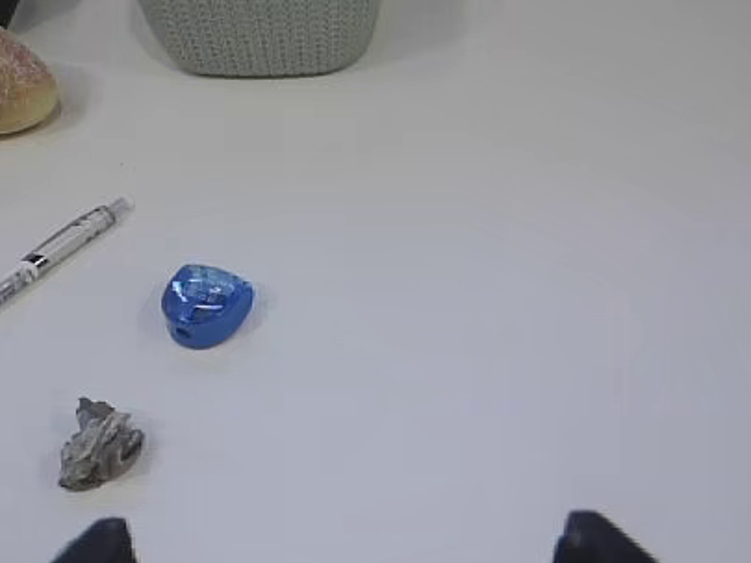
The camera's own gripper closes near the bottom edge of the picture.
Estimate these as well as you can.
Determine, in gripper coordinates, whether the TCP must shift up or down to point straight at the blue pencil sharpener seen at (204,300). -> down
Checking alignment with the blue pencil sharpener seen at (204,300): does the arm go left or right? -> left
